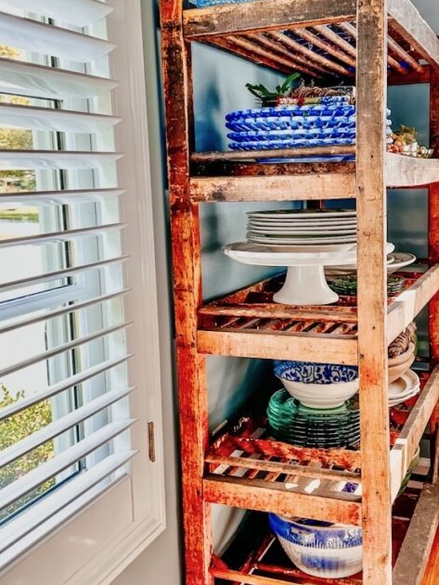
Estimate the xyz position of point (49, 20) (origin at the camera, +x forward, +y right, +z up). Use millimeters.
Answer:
(948, -251, 403)

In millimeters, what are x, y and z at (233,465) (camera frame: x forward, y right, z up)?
(1212, 28, -321)

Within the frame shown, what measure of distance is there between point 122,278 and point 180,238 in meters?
0.15

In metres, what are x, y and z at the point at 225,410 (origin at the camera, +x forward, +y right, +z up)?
(1.47, 0.01, -0.27)

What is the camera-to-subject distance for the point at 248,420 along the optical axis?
1.45m

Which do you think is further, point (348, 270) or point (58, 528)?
point (348, 270)

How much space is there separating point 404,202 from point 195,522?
1085mm

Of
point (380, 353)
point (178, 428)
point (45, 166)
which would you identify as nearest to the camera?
point (45, 166)

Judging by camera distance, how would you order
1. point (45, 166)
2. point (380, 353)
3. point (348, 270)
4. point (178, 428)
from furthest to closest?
1. point (348, 270)
2. point (178, 428)
3. point (380, 353)
4. point (45, 166)

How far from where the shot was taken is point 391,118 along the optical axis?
5.94ft

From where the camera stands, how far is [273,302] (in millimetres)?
1345

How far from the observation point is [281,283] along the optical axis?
5.34ft

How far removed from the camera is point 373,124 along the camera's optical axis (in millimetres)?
960

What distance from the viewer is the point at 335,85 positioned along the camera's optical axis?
1.77 metres

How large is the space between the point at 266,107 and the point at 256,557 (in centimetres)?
98

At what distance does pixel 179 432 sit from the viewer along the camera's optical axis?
1.26 meters

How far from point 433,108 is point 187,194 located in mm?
895

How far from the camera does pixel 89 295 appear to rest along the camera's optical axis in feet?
3.34

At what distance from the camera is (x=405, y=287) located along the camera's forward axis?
1376mm

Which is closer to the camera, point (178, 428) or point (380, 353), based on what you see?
point (380, 353)

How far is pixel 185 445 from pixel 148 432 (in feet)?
0.35

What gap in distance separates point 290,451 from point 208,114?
70 cm

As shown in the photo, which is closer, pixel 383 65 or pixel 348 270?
pixel 383 65
